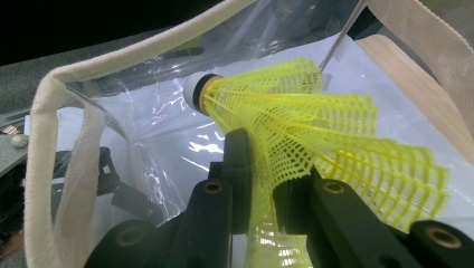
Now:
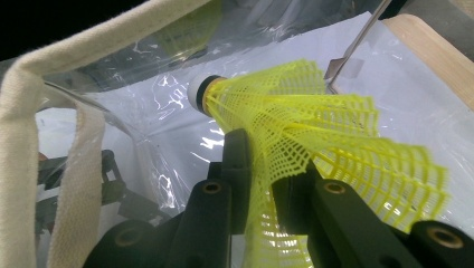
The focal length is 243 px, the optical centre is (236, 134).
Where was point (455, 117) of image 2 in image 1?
[417, 128]
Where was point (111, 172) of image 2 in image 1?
[106, 167]
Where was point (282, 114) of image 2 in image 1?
moved
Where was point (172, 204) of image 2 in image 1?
[160, 200]
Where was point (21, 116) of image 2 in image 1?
[48, 110]
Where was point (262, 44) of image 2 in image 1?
[248, 58]
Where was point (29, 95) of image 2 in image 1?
[55, 96]
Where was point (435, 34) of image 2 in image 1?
[404, 54]
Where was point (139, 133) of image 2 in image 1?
[132, 136]
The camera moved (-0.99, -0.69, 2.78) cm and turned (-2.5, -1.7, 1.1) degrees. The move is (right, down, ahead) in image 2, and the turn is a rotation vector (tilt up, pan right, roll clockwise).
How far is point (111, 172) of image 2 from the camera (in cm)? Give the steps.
Same point in image 1: (106, 167)
Lens distortion: small
Corrected for the turn = (106, 167) rotated by (2.5, 1.7, -1.1) degrees = (116, 158)
Parallax in y = 158 − 172 = -14 px
Pixels from centre = 158 − 134 = 24 px
Depth = (focal length × move down − pixels from centre × move ahead) ÷ parallax = (243 × (-0.69) − 24 × 2.78) ÷ (-14) = (-167.67 − 66.72) ÷ (-14) = -234.39 ÷ (-14) = 16.7 cm
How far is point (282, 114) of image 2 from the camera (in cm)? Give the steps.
Same point in image 1: it moved, so can't triangulate
Estimated depth ≈ 10.2 cm
